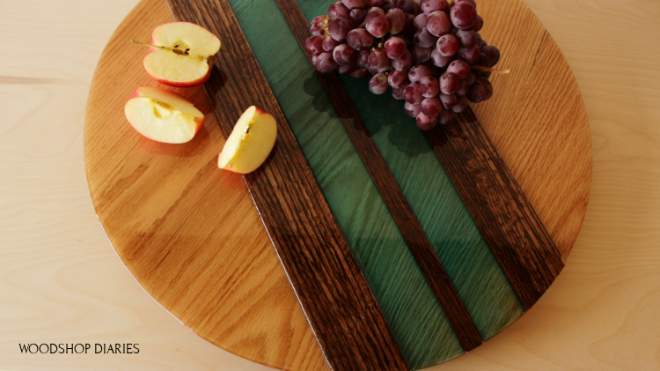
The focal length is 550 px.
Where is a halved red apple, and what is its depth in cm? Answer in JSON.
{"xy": [181, 54], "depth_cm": 50.9}
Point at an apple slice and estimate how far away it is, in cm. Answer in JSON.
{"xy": [163, 115], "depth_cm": 49.0}
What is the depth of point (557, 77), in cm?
54.2
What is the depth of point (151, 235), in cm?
46.6
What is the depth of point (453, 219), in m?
0.49
